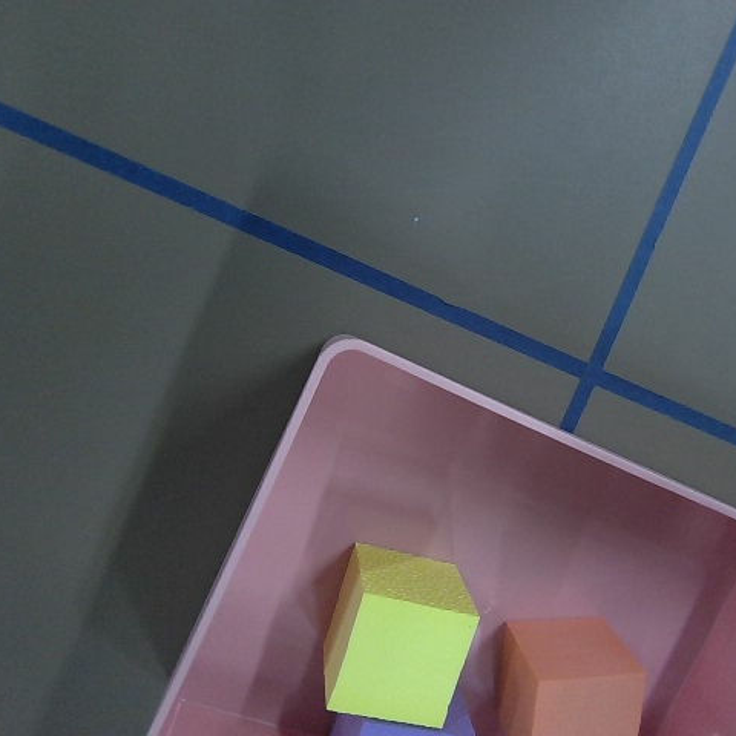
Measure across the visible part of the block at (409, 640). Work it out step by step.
Physical size ≈ 7.7 cm
Opposite edges: (331, 623), (467, 654)
Size in pixels = sqrt((467 - 331)^2 + (654 - 623)^2) = 139 px
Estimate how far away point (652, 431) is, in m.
0.432
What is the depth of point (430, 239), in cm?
38.2
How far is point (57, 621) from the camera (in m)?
0.375
